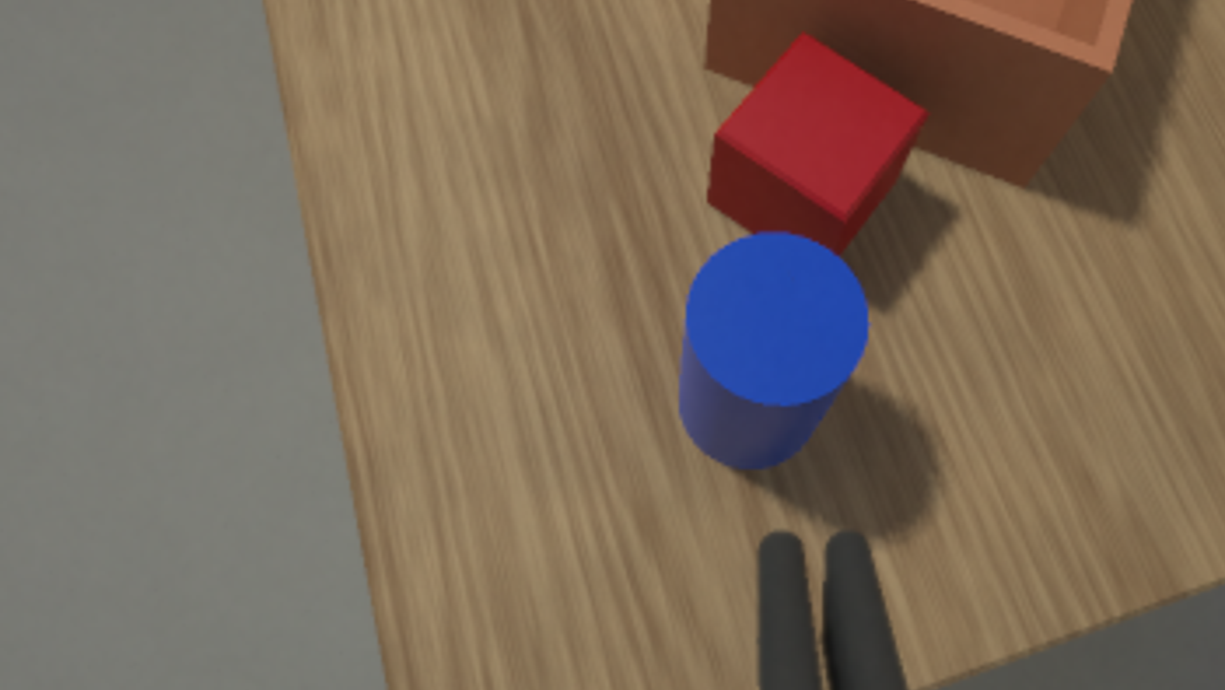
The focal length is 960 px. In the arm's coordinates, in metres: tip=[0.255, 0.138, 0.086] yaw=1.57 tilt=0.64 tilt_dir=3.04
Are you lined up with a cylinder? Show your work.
Cylinder: at (768, 348)
Where the gripper would land, going straight down: (720, 642)
Gap right in the image ≈ 0.006 m
Gap up in the image ≈ 0.062 m
Image right, in the arm's axes = (cos(yaw), sin(yaw)) = (cos(1.57), sin(1.57)) = (0.001, 1.000)
Image up, in the arm's axes = (-sin(yaw), cos(yaw)) = (-1.000, 0.001)
Move = gap right · image right + gap up · image up = 0.006 · (0.001, 1.000) + 0.062 · (-1.000, 0.001) = (-0.062, 0.006) m
Target = tip + move = (0.255, 0.138) + (-0.062, 0.006) = (0.193, 0.144) m
Distance to move = √((-0.062)² + 0.006²) = 0.062 m
Lined up (within 0.02 m)? 0.062 ≥ 0.02, so no
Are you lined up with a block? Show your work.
Block: at (813, 148)
Where the gripper would land, going straight down: (720, 642)
Gap right in the image ≈ 0.022 m
Gap up in the image ≈ 0.131 m
Image right, in the arm's axes = (cos(yaw), sin(yaw)) = (cos(1.57), sin(1.57)) = (0.001, 1.000)
Image up, in the arm's axes = (-sin(yaw), cos(yaw)) = (-1.000, 0.001)
Move = gap right · image right + gap up · image up = 0.022 · (0.001, 1.000) + 0.131 · (-1.000, 0.001) = (-0.131, 0.022) m
Target = tip + move = (0.255, 0.138) + (-0.131, 0.022) = (0.124, 0.160) m
Distance to move = √((-0.131)² + 0.022²) = 0.133 m
Lined up (within 0.02 m)? 0.133 ≥ 0.02, so no
